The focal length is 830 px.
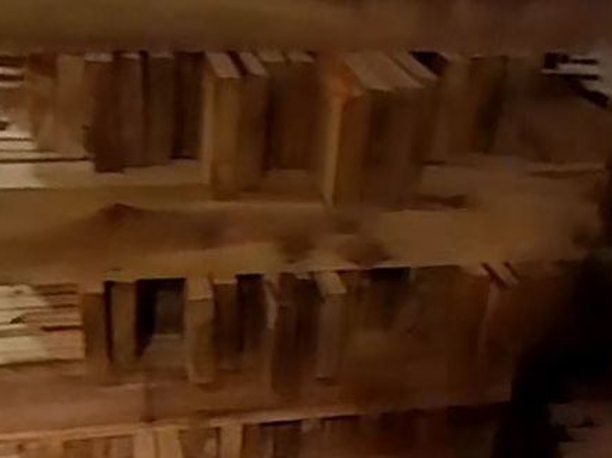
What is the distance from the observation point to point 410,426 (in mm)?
783

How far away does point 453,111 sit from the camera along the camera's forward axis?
60.0 centimetres

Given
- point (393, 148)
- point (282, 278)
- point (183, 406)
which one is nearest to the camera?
point (393, 148)

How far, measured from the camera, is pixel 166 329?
669 millimetres

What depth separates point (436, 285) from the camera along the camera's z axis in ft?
2.15

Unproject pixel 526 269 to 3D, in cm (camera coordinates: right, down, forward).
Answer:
(17.4, 3.2, 66.3)

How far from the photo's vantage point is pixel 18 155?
1.904 feet

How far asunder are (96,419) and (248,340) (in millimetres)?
142

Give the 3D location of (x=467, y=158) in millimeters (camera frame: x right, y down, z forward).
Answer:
(123, -54, 636)

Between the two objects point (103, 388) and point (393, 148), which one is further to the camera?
point (103, 388)

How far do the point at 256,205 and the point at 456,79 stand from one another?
0.537 feet

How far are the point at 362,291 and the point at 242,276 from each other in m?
0.11

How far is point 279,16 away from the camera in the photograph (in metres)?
0.57

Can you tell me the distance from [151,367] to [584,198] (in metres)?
0.37

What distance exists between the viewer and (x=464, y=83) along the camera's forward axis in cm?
59.1

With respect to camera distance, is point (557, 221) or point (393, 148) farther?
point (557, 221)

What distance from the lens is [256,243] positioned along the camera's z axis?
1.974ft

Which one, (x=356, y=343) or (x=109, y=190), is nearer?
(x=109, y=190)

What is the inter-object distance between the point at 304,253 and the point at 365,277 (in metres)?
0.07

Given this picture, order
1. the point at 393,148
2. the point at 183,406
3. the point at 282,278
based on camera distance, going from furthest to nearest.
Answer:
the point at 183,406, the point at 282,278, the point at 393,148

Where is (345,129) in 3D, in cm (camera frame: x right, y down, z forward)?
(2.4, -6.0, 50.2)

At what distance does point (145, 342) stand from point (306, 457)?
8.11 inches

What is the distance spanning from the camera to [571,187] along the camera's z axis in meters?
0.66
